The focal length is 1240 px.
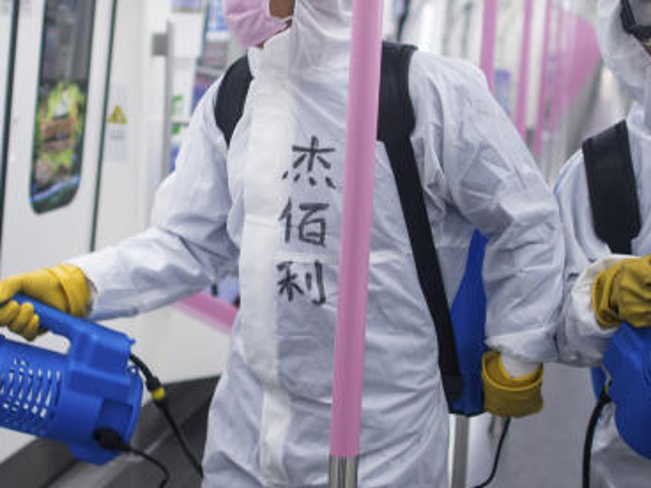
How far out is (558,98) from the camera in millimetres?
10836

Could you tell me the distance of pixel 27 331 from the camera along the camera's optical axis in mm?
2185

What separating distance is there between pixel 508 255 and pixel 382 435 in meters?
0.42

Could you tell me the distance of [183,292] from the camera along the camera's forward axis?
250cm

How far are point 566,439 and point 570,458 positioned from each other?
0.93 feet

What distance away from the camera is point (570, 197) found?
2449 mm

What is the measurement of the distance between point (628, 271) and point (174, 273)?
34.6 inches

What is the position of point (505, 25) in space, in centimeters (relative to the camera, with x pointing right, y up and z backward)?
(149, 180, -1036)

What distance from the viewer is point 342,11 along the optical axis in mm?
2210

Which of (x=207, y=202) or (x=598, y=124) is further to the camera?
(x=598, y=124)

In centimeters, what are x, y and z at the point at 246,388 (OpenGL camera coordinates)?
(-15, -27, -231)

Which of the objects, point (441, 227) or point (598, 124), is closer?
point (441, 227)

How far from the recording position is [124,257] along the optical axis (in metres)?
2.38

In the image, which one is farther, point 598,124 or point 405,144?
point 598,124

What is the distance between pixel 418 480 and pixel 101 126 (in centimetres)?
266

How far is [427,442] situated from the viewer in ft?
7.52

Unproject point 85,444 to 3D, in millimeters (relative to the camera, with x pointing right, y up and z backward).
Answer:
(-419, -352, -2156)

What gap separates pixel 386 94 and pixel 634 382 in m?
0.67

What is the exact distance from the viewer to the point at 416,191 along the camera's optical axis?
88.1 inches

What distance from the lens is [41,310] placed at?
87.5 inches

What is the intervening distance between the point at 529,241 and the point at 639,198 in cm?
25
